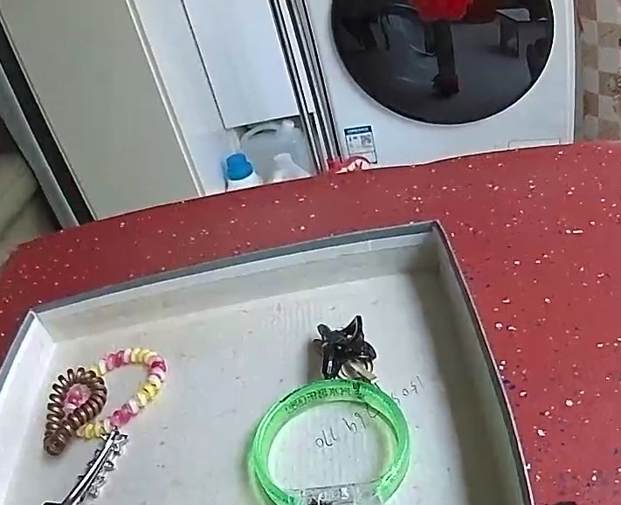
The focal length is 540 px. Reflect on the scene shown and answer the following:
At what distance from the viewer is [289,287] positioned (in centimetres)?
34.5

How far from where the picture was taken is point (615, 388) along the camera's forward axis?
239 millimetres

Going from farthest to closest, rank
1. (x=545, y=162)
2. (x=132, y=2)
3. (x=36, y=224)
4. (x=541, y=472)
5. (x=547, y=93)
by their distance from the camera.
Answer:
1. (x=547, y=93)
2. (x=36, y=224)
3. (x=132, y=2)
4. (x=545, y=162)
5. (x=541, y=472)

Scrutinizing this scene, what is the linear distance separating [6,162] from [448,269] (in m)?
1.05

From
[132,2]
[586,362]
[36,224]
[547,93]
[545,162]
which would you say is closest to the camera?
[586,362]

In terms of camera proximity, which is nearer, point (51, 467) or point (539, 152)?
point (51, 467)

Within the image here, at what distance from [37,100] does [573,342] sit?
1023mm

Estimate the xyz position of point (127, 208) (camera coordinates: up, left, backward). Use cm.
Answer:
(10.4, 38.8, -110.3)

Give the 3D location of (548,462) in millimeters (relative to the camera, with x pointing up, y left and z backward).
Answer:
(-93, -111, -217)

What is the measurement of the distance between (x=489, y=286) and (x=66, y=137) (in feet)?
3.08

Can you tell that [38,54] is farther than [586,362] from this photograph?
Yes

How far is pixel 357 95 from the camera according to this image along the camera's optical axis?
3.979ft

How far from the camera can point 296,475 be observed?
0.777 feet

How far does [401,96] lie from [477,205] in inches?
34.91

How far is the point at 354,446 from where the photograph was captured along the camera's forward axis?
0.24 meters

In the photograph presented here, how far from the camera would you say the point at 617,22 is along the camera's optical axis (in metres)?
1.07

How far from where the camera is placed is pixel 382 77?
3.871 ft

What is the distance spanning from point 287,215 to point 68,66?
0.72m

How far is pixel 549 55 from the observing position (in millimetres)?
1107

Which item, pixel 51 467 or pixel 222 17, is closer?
pixel 51 467

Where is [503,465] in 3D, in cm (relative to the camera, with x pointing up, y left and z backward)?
(-8.8, -8.3, -20.5)

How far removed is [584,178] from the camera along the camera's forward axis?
0.39m

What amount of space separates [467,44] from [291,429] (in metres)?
1.09
